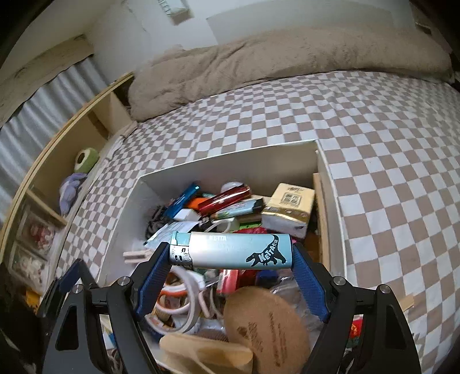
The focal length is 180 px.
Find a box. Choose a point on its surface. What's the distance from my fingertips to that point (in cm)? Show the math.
Where the fingertips would meet: pixel (233, 246), depth ≈ 12.9 cm
Box: pixel (286, 213), depth ≈ 19.1 cm
Ahead = object depth - fingertip depth = 19.1 - 12.9 = 6.2 cm
Right of the fingertips ≈ 6.0 cm
Down from the fingertips ≈ -1.9 cm
Total distance = √(ahead² + right² + down²) = √(6.2² + 6.0² + (-1.9)²) = 8.8 cm
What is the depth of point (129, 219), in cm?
27.5
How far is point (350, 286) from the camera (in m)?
0.063
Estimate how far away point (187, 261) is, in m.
0.105
